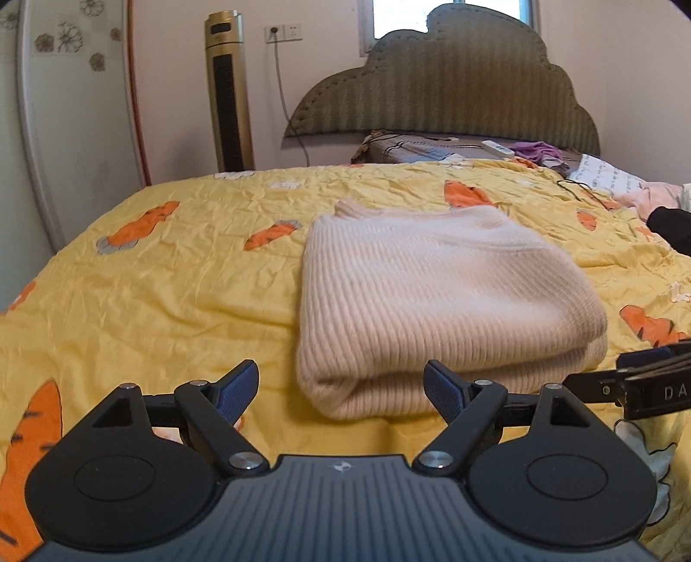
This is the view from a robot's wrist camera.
Which of the cream ribbed knit sweater at (432, 294) or the yellow carrot-print bedspread at (173, 281) is the shorter distance from the camera?
The cream ribbed knit sweater.
In this picture, how far from the camera is the point at (302, 426)?
0.184 m.
Measure how far the yellow carrot-print bedspread at (173, 281) and the cream ribbed knit sweater at (432, 294) are from each other.
0.269 m.
